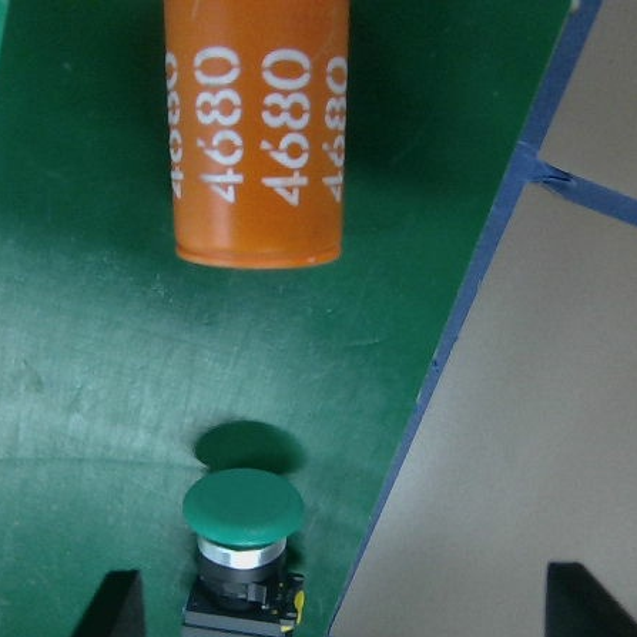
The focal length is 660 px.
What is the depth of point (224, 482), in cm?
21.7
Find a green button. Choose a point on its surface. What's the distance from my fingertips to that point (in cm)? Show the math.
Where the fingertips would meet: pixel (339, 580), depth ≈ 16.0 cm
Green button: pixel (241, 506), depth ≈ 21.0 cm
Ahead = object depth - fingertip depth = 21.0 - 16.0 = 5.0 cm
Right of the fingertips ≈ -2.7 cm
Down from the fingertips ≈ -0.6 cm
Straight-line distance = √(ahead² + right² + down²) = √(5.0² + (-2.7)² + (-0.6)²) = 5.7 cm
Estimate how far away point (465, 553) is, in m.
0.32
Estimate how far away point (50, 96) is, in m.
0.19
